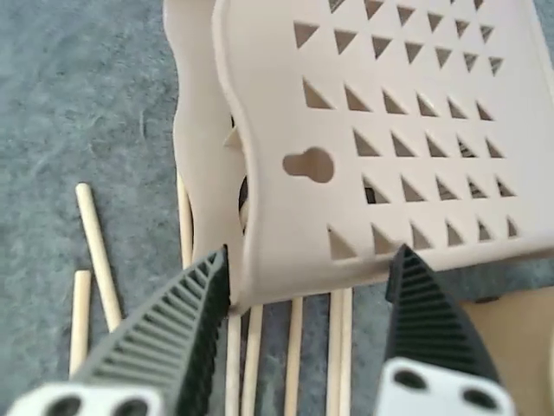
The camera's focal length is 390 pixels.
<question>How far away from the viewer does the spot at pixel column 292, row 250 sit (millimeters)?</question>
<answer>roughly 116 mm</answer>
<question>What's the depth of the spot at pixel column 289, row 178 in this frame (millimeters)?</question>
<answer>roughly 119 mm</answer>
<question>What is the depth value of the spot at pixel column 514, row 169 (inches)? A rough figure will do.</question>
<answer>roughly 7 in</answer>
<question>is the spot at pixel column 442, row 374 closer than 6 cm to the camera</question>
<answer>no</answer>
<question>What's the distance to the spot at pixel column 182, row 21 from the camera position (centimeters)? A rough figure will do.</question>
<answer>roughly 21 cm</answer>
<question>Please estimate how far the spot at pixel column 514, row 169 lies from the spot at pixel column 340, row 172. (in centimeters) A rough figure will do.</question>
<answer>roughly 9 cm</answer>
